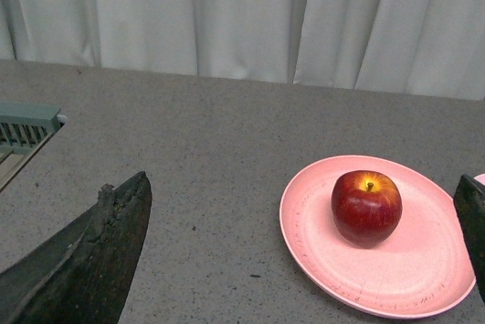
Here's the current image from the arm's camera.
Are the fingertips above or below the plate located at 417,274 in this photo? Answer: Above
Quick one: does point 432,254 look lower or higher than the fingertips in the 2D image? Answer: Lower
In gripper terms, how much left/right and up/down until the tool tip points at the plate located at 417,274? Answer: Right by 15.6 cm, down by 27.7 cm
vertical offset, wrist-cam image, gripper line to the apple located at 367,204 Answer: Down by 20.3 cm
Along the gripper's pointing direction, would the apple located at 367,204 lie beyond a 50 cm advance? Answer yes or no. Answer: No
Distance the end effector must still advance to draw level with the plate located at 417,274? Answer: Approx. 17.8 cm
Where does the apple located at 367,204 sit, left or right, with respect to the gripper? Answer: Right
